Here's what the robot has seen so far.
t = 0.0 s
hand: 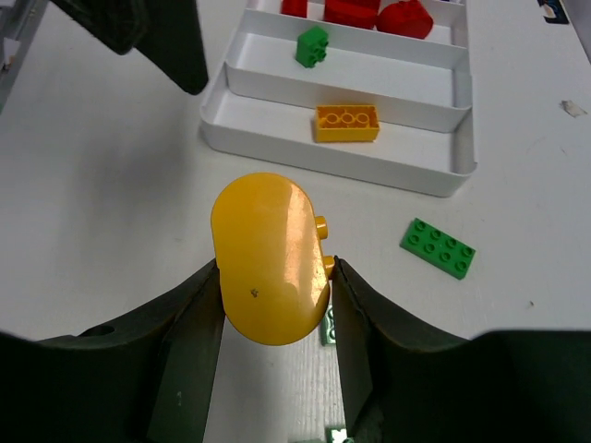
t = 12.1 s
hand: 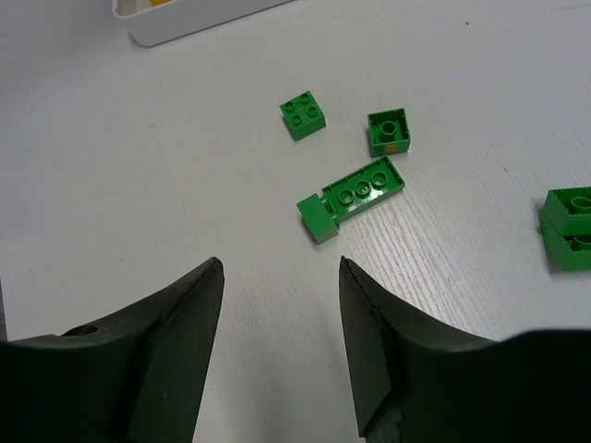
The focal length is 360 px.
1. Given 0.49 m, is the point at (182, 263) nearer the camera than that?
Yes
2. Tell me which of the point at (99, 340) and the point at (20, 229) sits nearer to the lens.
Weighing the point at (99, 340) against the point at (20, 229) for camera distance, the nearer is the point at (99, 340).
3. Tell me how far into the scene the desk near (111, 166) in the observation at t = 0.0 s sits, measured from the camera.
The depth of the desk near (111, 166) in the observation at t = 0.0 s is 0.360 m.
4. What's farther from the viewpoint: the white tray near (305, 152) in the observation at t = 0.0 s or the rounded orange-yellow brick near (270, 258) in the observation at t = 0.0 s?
Measured from the camera, the farther of the white tray near (305, 152) in the observation at t = 0.0 s and the rounded orange-yellow brick near (270, 258) in the observation at t = 0.0 s is the white tray.
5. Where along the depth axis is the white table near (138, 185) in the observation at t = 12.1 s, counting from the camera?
The distance from the camera to the white table near (138, 185) in the observation at t = 12.1 s is 0.366 m.
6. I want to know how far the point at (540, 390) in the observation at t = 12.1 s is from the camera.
From where the picture was taken, the point at (540, 390) in the observation at t = 12.1 s is about 0.035 m away.
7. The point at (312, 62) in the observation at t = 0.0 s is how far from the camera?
The depth of the point at (312, 62) in the observation at t = 0.0 s is 0.416 m.
